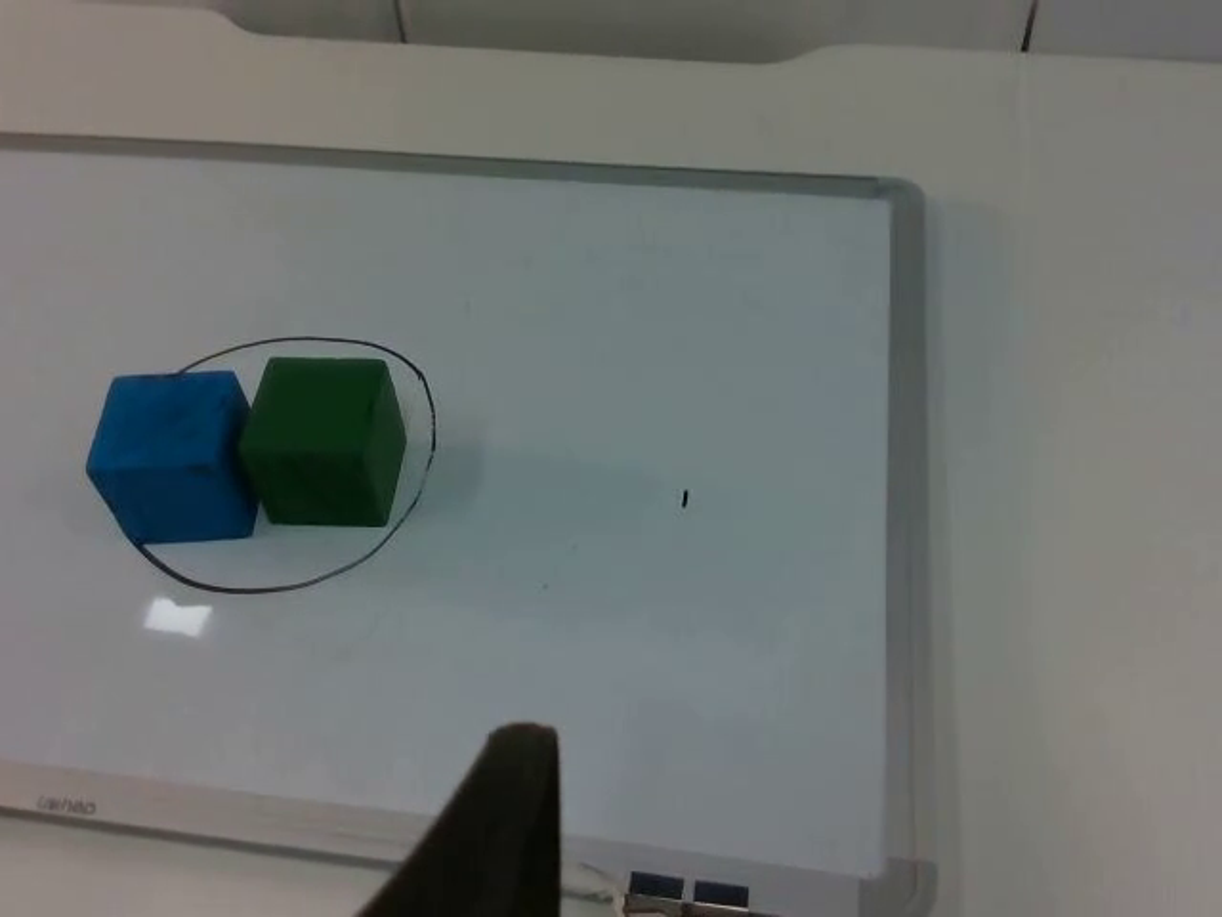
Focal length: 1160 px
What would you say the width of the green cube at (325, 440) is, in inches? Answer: My estimate is 2.7 inches.
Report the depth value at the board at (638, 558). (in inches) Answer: Depth: 18.4 inches.
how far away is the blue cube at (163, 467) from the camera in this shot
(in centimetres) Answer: It's about 44.6 centimetres away.
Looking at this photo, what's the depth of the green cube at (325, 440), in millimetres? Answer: It's about 447 millimetres away.
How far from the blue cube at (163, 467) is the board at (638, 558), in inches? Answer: Roughly 7.3 inches in a straight line.
